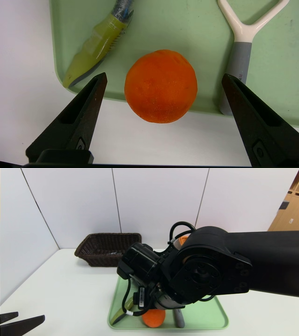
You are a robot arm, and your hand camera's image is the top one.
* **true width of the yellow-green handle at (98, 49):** 1.1 inches.
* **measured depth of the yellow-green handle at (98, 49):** 7.0 inches.
